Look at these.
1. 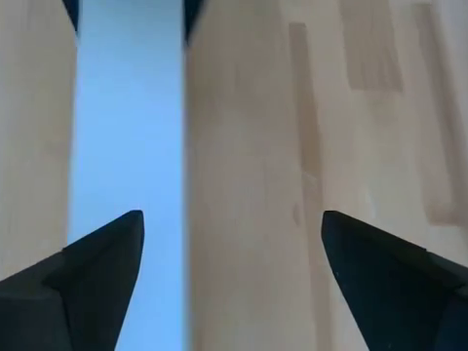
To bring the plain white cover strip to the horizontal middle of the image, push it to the right.
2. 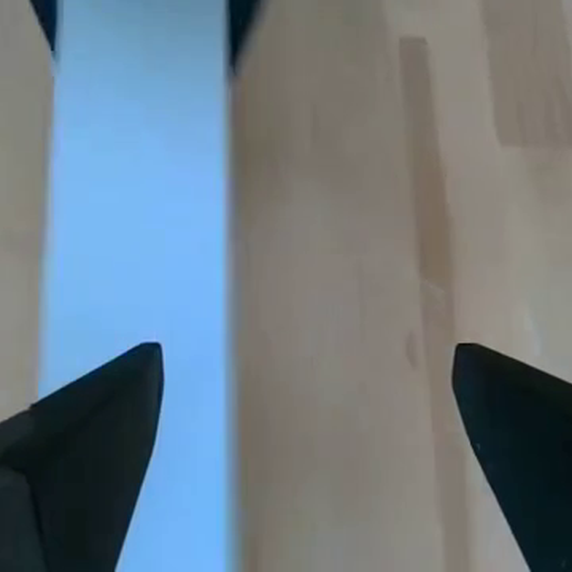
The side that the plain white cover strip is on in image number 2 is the left.
